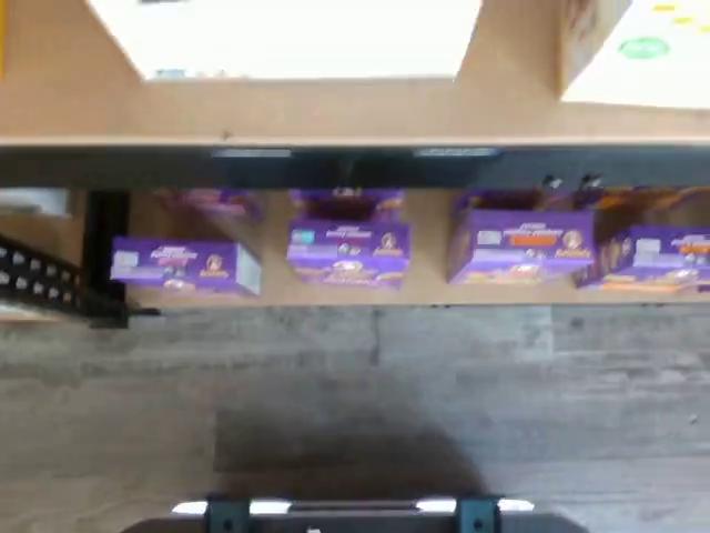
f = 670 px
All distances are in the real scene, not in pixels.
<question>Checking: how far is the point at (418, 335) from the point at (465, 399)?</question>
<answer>117 mm</answer>
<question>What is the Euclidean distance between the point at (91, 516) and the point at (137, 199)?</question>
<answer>470 mm</answer>
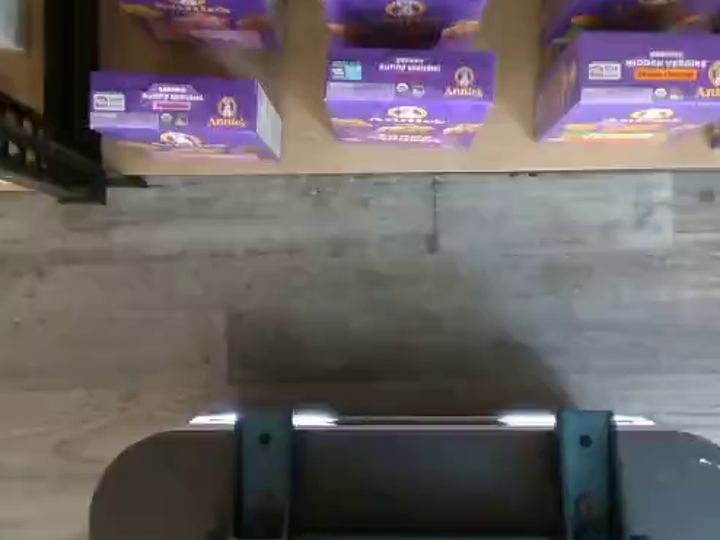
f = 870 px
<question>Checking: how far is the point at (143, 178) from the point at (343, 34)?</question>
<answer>313 mm</answer>
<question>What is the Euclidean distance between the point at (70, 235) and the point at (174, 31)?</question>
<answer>278 mm</answer>
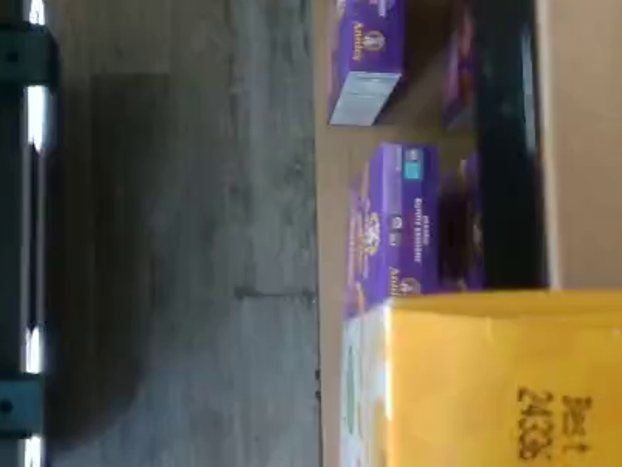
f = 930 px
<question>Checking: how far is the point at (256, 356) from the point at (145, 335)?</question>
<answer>119 mm</answer>
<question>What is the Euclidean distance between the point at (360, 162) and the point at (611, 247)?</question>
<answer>683 mm</answer>
